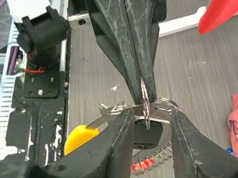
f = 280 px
Input: the black-headed key at (149, 136) less than 0.02 m from the end effector fingertips
(yes/no)
Output: No.
